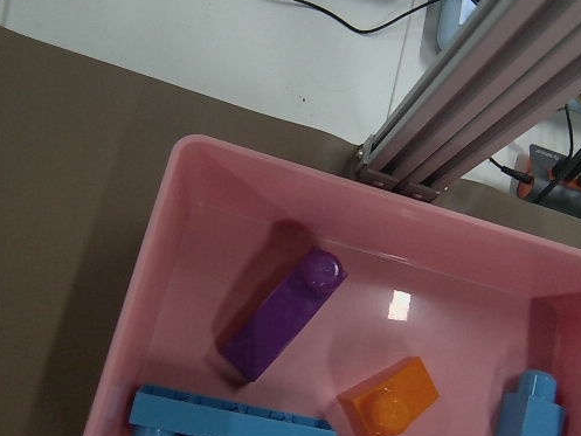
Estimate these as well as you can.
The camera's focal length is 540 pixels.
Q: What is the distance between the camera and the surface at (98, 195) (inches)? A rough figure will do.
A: About 15 in.
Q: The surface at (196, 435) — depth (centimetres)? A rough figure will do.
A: It's about 33 cm away.
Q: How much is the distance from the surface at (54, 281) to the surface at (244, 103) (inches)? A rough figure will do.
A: ~10 in
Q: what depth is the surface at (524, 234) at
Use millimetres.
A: It's 331 mm away.
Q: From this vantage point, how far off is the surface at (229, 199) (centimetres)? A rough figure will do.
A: Close to 38 cm.
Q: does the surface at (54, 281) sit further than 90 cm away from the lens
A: no
